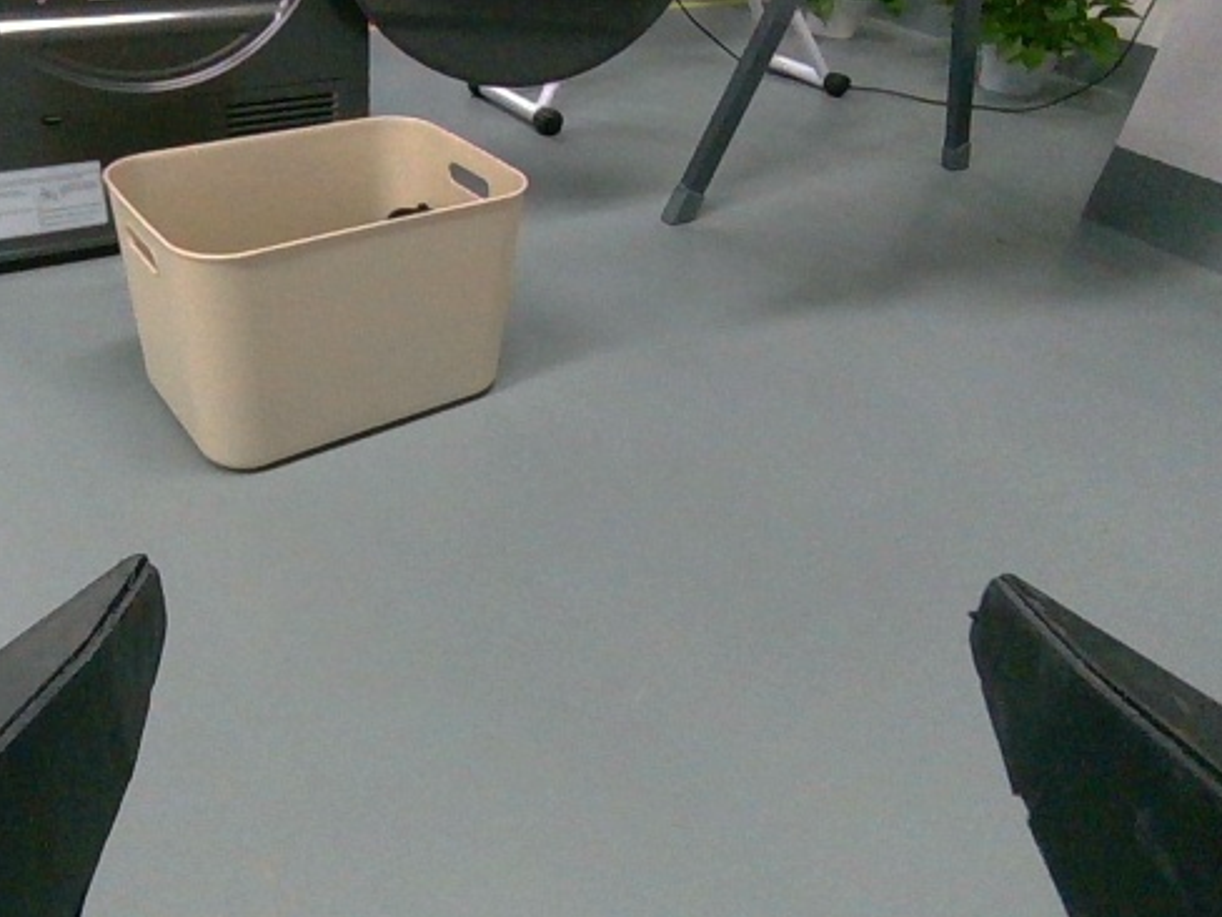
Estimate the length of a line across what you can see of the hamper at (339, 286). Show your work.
Actual span ~ 37.8 cm
Opposite edges: (138, 323), (515, 254)
Apparent span = sqrt((515 - 138)**2 + (323 - 254)**2) = 383 px
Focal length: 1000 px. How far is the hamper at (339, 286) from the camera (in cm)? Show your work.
Depth = focal length * actual span / apparent span = 1000 * 37.8 / 383 = 98.7 cm
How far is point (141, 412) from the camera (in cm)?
104.7
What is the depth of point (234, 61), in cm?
125.4
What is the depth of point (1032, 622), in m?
0.090
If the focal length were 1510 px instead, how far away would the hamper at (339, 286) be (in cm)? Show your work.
Depth = focal length * actual span / apparent span = 1510 * 37.8 / 383 = 149.0 cm
